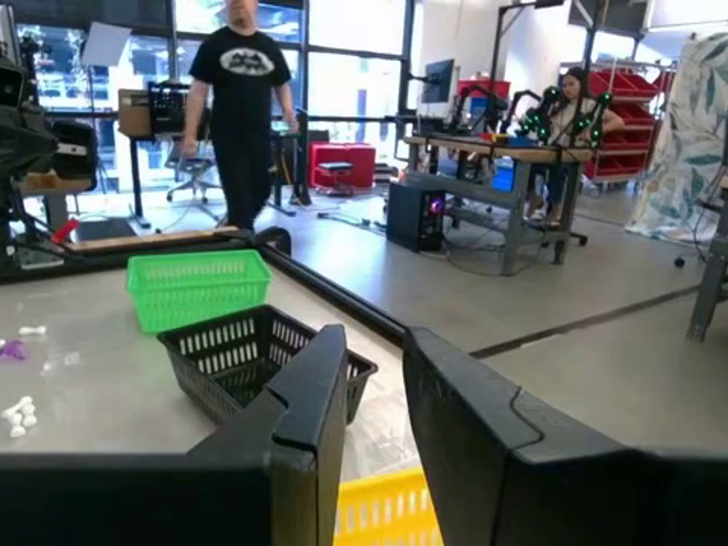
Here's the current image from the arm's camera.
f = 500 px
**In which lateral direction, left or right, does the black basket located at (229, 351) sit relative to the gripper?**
left

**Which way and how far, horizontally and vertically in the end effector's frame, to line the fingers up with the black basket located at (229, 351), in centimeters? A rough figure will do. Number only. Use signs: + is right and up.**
(-11, -17)

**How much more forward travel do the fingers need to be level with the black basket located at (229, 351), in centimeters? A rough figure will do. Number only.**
30

